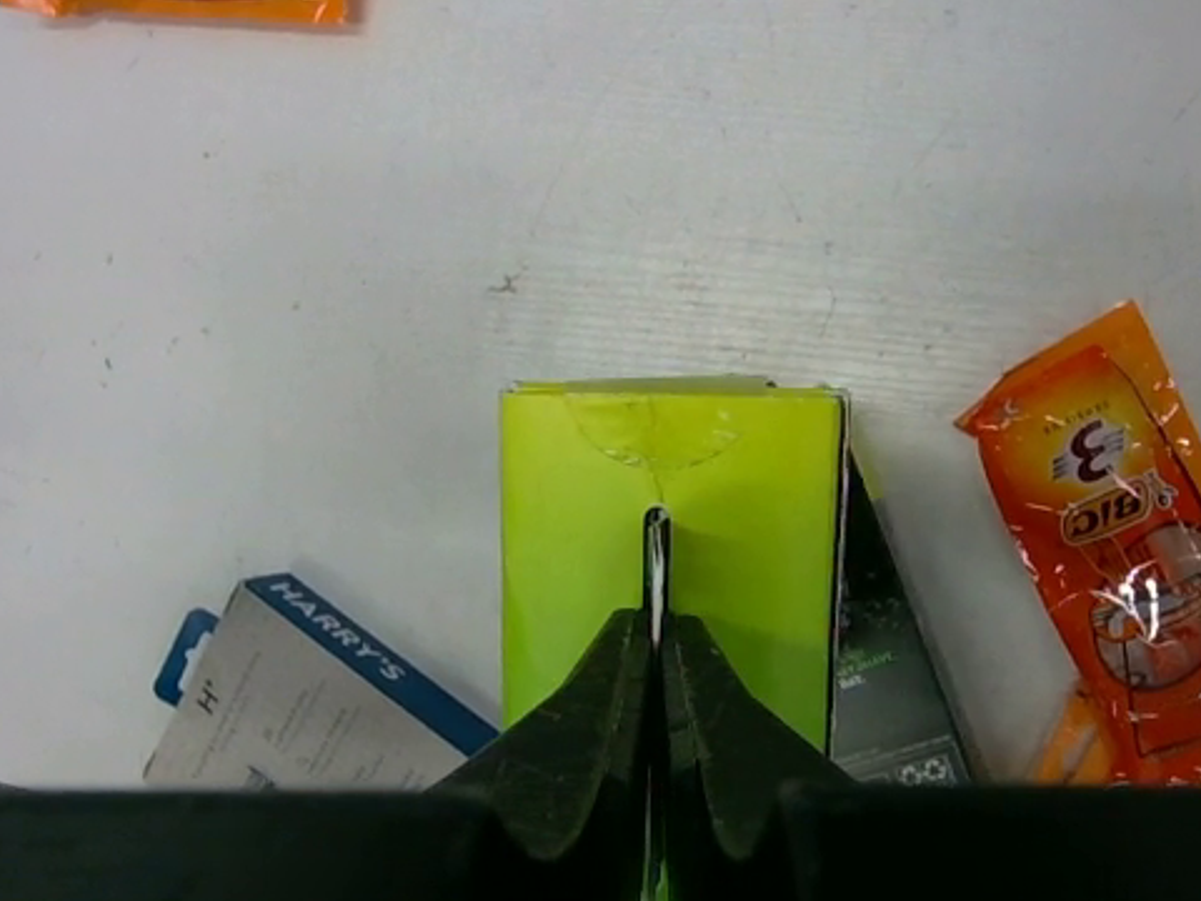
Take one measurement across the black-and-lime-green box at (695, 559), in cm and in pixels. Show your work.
True size ≈ 5.2 cm
Endpoints: (505, 552), (840, 566)
Size in the image = √((840 − 505)² + (566 − 552)²) = 335 px
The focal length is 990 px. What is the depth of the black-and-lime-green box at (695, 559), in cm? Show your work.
Depth = focal length × true size / size in the image = 990 × 5.2 / 335 = 15.4 cm
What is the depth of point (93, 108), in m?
0.484
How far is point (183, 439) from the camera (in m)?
0.477
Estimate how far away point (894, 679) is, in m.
0.332
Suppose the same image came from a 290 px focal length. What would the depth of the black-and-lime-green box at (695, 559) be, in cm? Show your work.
Depth = focal length × true size / size in the image = 290 × 5.2 / 335 = 4.5 cm
